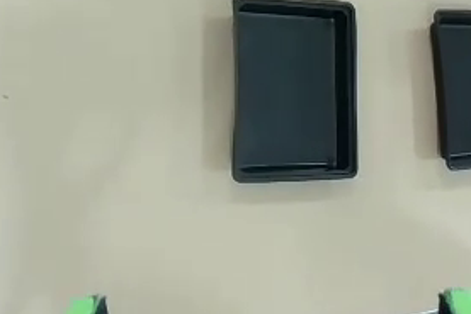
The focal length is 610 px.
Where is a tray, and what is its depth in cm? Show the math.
Location: (295, 131)
Opposite edges: (237, 88), (354, 88)
Apparent span = 354 - 237 = 117 px
True span ≈ 12.8 cm
Distance = focal length · true span / apparent span = 610 · 12.8 / 117 = 66.7 cm
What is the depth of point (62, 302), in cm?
56.3
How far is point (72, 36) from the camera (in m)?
0.575
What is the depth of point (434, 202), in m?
0.716
